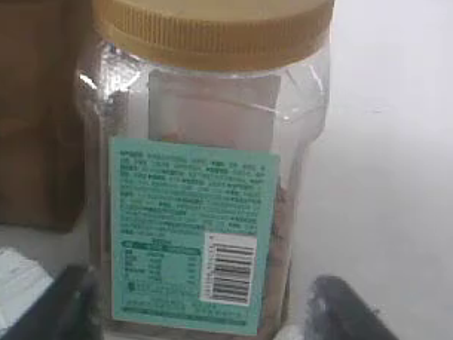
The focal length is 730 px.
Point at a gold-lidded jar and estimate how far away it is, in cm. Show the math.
Location: (210, 103)
Edge pixels: (84, 120), (306, 152)
Size in the image = sqrt((306 - 84)^2 + (152 - 120)^2) = 224 px
Physical size ≈ 8.4 cm
Distance from the camera = focal length * physical size / size in the image = 730 * 8.4 / 224 = 27.4 cm
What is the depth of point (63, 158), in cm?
35.7
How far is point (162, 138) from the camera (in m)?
0.27
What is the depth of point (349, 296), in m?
0.11
